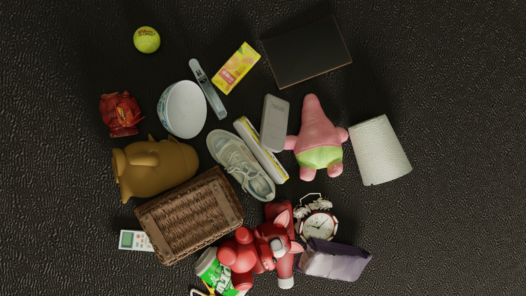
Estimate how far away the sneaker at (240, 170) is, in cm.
98.2
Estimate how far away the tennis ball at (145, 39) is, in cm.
94.6
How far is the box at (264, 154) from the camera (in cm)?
100.1
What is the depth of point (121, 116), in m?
0.883
